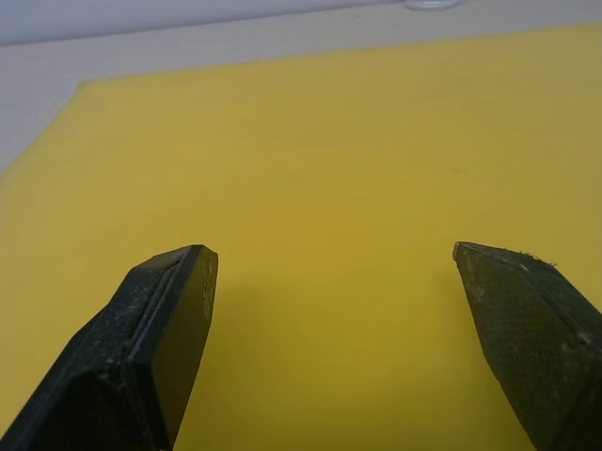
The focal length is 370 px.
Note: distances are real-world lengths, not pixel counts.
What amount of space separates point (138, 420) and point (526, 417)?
6.9cm

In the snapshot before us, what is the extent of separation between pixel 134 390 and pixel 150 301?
1.5 cm

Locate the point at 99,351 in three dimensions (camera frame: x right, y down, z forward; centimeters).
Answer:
(-3.2, 2.0, 5.8)

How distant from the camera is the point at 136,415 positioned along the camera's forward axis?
0.059m

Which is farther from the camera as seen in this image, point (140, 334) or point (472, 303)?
point (472, 303)

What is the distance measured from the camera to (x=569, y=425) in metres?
0.060

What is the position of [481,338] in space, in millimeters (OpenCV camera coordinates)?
(42, 26, 87)

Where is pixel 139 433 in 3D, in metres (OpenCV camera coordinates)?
(-0.026, 0.034, 0.060)

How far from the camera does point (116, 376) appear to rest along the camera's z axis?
55 millimetres

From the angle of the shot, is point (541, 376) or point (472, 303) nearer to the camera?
point (541, 376)

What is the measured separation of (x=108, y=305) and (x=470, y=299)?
3.17 inches

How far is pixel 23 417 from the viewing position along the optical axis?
0.053 meters

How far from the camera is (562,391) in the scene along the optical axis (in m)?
0.061

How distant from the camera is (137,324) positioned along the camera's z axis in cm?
6.1

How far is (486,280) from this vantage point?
0.276 feet

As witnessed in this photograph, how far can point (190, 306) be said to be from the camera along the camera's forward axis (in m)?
0.075

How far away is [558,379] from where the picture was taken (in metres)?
0.061

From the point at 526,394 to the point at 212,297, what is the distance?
68 millimetres
